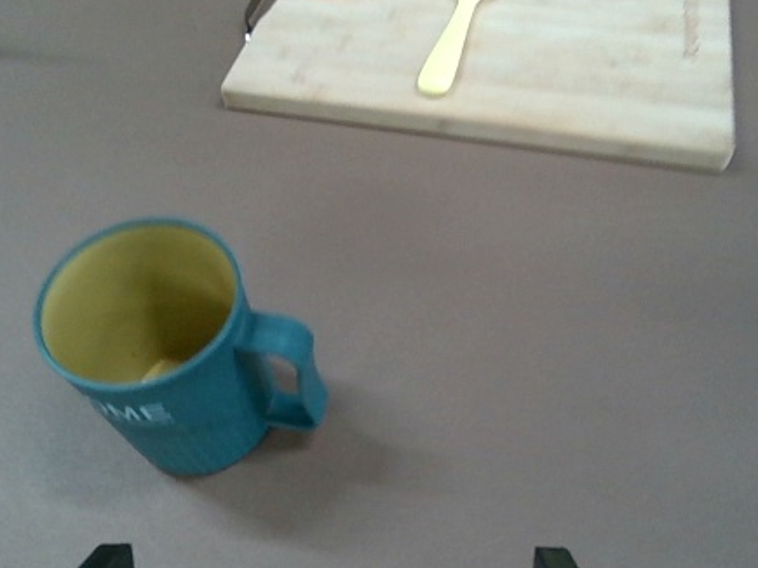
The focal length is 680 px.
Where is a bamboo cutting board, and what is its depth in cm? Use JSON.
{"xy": [602, 61], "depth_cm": 44.7}
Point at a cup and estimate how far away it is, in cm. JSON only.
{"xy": [148, 324], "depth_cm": 32.9}
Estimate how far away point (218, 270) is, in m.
0.291
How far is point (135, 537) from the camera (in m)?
0.311
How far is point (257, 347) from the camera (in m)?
0.266
